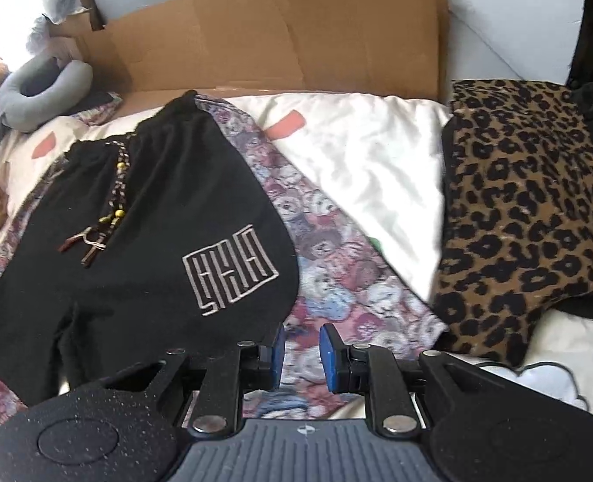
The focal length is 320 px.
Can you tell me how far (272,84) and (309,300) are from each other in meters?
0.448

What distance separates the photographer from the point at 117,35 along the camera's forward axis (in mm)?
586

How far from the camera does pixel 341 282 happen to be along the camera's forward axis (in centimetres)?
29.1

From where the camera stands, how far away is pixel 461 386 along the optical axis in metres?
0.072

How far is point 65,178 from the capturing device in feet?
1.564

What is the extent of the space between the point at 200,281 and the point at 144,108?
0.547 meters

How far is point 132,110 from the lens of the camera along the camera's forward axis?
66.1 cm

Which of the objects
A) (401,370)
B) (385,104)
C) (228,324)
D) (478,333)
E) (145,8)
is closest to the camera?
(401,370)

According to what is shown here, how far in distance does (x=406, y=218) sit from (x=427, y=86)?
257 millimetres

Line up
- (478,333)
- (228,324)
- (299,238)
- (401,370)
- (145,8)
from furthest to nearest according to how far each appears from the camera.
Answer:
(145,8)
(299,238)
(228,324)
(478,333)
(401,370)

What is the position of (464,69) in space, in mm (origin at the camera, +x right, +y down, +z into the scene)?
(245, -257, 385)

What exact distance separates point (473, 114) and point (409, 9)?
18.0 cm

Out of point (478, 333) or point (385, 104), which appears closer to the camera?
point (478, 333)

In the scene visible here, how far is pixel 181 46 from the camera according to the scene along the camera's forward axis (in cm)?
56.8

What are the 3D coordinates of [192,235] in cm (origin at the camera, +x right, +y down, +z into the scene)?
(-11.8, -0.7, 35.5)

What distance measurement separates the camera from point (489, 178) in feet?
0.822

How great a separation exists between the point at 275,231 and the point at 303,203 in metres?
0.047

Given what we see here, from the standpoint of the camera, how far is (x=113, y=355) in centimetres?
27.4

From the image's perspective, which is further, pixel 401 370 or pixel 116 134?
pixel 116 134

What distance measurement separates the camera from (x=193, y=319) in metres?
0.295

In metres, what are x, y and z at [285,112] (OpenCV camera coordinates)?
(-0.018, -0.200, 0.476)

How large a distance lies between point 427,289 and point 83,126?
765 mm

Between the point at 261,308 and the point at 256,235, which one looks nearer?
the point at 261,308
